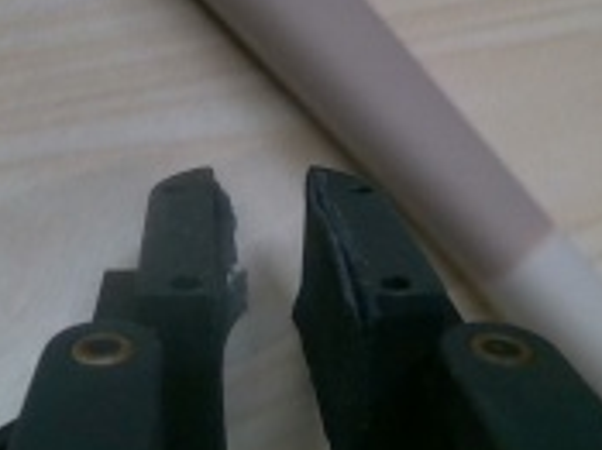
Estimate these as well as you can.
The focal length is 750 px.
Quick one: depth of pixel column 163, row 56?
Estimated at 12.5 cm.
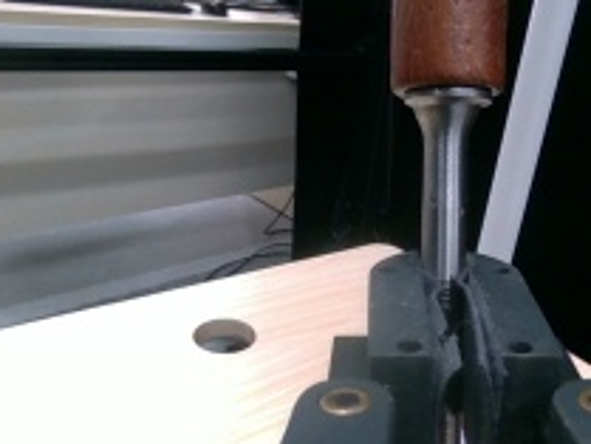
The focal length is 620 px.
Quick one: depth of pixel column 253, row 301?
Estimated at 55.4 cm.
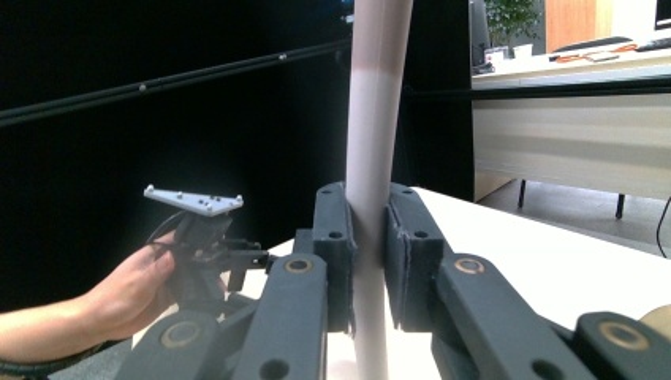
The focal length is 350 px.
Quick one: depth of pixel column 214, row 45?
Estimated at 125.5 cm.
